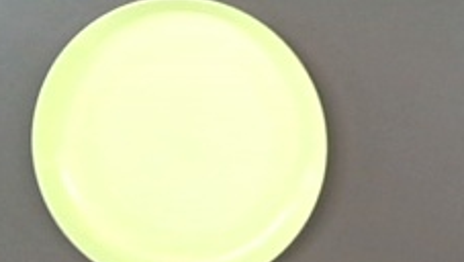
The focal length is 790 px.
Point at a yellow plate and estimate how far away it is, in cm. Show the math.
Position in the image: (176, 136)
Edge pixels: (33, 143), (326, 143)
Span in the image = 326 - 33 = 293 px
Physical span ≈ 18.6 cm
Distance from the camera = focal length · physical span / span in the image = 790 · 18.6 / 293 = 50.2 cm
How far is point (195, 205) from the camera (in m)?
0.517
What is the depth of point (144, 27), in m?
0.495
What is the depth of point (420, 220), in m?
0.521
